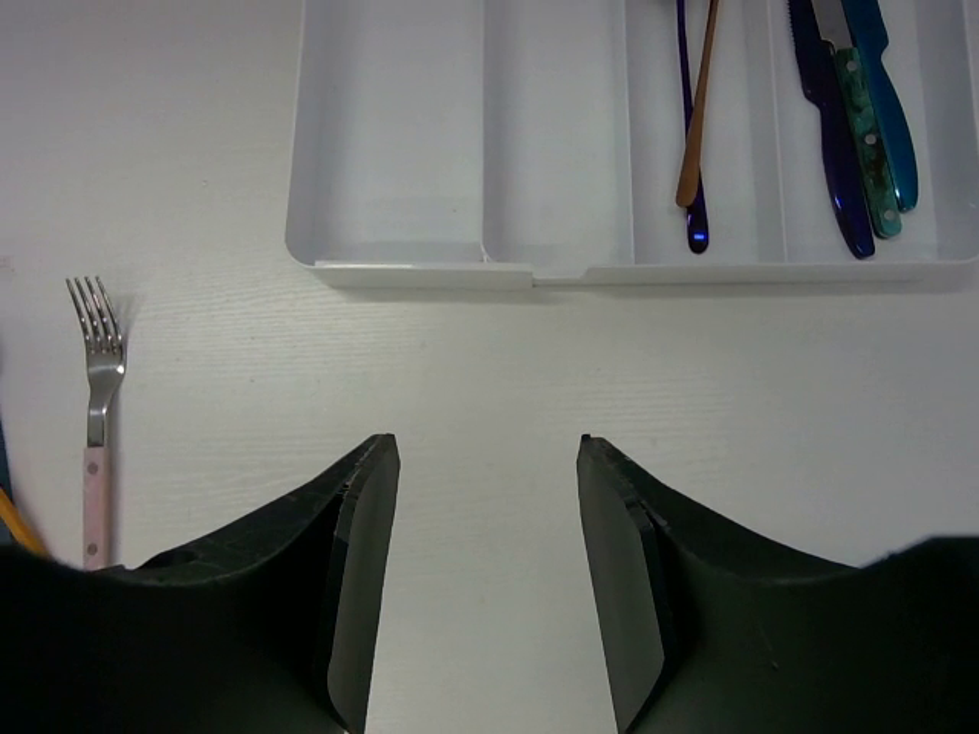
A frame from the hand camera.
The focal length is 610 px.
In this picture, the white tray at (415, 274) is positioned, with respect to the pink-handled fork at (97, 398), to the right.
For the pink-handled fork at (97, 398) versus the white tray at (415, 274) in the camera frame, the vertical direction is down.
